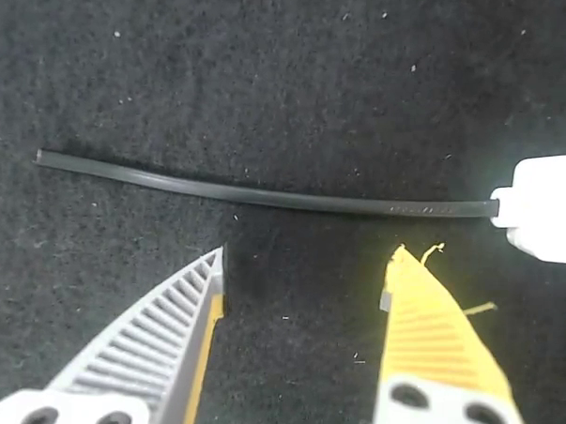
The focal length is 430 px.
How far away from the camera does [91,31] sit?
4.58 inches

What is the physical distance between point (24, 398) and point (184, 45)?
0.09 metres

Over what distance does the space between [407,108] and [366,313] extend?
2.60 inches

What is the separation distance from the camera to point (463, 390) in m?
0.07

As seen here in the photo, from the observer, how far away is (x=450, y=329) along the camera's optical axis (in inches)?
3.57

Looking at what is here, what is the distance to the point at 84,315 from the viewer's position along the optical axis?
5.22 inches

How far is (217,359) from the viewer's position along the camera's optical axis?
0.14m

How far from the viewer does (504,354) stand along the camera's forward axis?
0.15 m

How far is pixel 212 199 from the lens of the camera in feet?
0.42

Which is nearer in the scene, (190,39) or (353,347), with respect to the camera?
(190,39)

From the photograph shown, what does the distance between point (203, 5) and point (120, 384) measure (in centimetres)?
9.8

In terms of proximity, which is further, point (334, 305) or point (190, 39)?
point (334, 305)

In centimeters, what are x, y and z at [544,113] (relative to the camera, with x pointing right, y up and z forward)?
(8.0, 3.0, 13.2)

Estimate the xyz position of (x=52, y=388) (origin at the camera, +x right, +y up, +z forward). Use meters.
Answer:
(-0.041, -0.031, 0.075)

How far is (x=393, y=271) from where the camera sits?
0.364 feet

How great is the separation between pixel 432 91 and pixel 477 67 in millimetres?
15

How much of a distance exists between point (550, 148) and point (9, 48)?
162 mm

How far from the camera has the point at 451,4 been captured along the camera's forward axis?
0.12 metres

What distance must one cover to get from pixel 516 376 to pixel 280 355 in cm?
8.1

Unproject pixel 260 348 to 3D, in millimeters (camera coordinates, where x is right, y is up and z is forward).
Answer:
(-7, -44, 140)
